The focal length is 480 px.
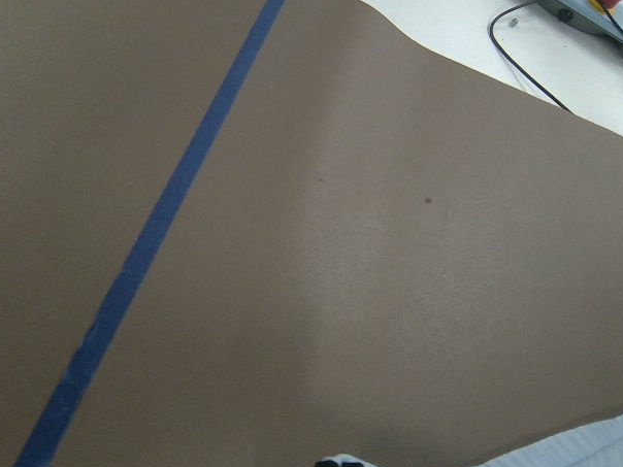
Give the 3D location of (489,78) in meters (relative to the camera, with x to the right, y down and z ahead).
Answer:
(0.118, -0.103, 0.320)

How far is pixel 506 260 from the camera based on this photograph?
0.840ft

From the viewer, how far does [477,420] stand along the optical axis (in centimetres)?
21.1

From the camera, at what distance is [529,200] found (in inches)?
11.05

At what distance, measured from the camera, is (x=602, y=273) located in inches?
10.66

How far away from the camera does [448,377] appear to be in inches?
8.53

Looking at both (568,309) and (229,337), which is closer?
(229,337)

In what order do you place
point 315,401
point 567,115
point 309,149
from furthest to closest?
point 567,115 → point 309,149 → point 315,401

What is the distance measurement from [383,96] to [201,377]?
0.190 metres

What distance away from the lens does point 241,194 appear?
229 millimetres

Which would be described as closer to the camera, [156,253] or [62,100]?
[156,253]

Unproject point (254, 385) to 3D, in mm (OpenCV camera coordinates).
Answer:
(-23, 61, 192)

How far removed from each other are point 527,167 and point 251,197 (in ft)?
0.569

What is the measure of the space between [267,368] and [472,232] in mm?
134

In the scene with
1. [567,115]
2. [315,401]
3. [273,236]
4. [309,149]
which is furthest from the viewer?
[567,115]

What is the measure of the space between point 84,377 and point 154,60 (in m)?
0.162

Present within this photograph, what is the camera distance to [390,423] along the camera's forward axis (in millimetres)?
200

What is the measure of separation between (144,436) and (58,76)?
0.564ft

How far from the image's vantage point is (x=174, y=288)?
200mm

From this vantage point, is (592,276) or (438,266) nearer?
(438,266)

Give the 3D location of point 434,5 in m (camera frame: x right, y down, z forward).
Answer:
(0.134, -0.249, 0.524)

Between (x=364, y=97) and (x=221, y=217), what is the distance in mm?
118

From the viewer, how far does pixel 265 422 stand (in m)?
0.187
